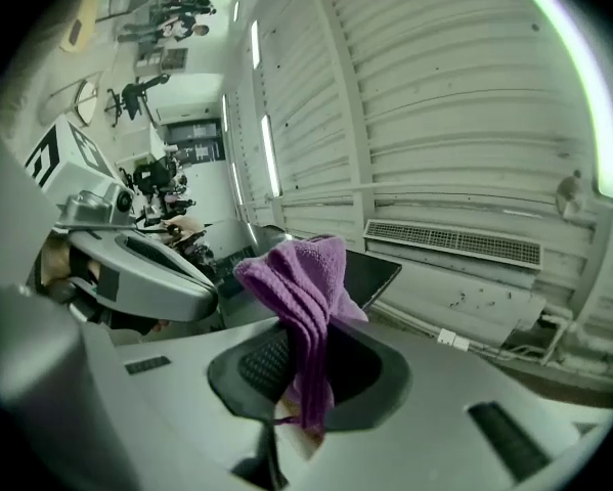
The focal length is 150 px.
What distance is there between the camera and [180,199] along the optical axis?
3.81 metres

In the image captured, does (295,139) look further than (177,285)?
Yes

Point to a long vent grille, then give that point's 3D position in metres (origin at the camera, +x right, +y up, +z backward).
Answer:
(451,240), at (0.887, 0.022, -0.729)

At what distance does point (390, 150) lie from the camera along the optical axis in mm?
1069

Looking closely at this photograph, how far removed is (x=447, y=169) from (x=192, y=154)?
6.46 metres

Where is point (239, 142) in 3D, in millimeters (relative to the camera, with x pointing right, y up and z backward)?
(-1989, 3020, -3864)

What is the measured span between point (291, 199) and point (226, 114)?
352.3 cm

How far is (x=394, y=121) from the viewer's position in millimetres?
931

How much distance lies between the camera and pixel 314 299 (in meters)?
0.09

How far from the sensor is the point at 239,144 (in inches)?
153.05

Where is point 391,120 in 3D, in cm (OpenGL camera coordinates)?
(68.8, 102.6, -94.5)

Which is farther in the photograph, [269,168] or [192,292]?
[269,168]

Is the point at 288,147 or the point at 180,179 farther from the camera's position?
the point at 180,179

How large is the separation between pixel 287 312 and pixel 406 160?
1.41 metres

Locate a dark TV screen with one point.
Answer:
(370, 273)

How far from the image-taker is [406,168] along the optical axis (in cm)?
101.9

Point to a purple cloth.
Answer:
[299,280]

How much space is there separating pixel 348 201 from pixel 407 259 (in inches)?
35.71

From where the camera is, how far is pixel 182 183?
3.29 m

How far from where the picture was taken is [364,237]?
48.24 inches
